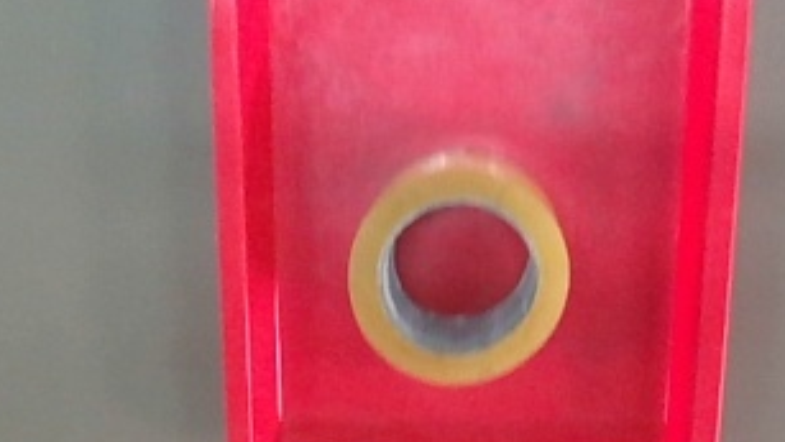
<question>The red tray — depth?</question>
<answer>About 51.9 cm.</answer>
<question>Before I do anything, I need to know how wide the tape is.</question>
<answer>About 10.9 cm.</answer>
<question>Depth of the tape from the viewer?</question>
<answer>About 48.2 cm.</answer>
